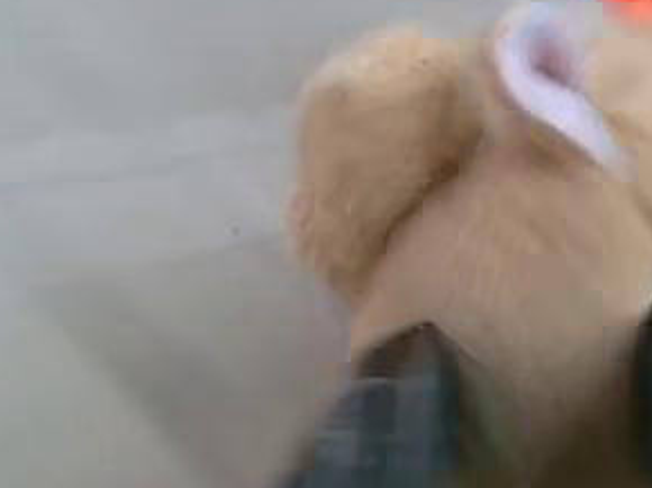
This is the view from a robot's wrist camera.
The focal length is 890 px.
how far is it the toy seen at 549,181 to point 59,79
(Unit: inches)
9.7 inches
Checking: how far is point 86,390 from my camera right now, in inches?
7.7 inches
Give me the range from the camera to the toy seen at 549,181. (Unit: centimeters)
9.4 centimeters
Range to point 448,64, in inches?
4.2 inches
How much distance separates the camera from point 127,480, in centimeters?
17.8 centimeters
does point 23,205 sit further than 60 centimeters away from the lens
no
